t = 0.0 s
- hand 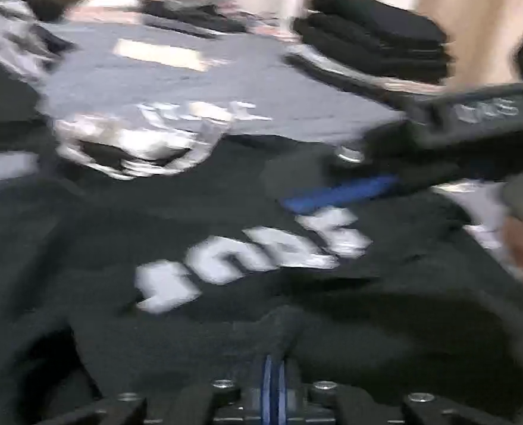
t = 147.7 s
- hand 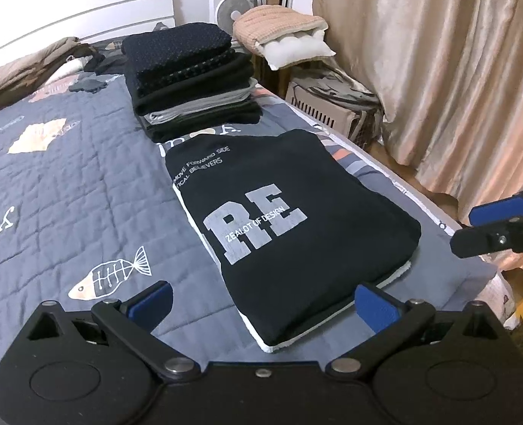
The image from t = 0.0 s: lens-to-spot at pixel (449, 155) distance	0.16 m
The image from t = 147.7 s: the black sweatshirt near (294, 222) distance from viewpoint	0.34 m
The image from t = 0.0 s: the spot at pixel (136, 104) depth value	0.61 m
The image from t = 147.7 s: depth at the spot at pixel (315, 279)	0.31 m
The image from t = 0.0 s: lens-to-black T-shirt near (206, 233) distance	0.35 m
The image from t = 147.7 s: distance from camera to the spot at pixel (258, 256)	0.32 m
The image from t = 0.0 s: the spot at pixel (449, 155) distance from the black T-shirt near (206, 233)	0.23 m
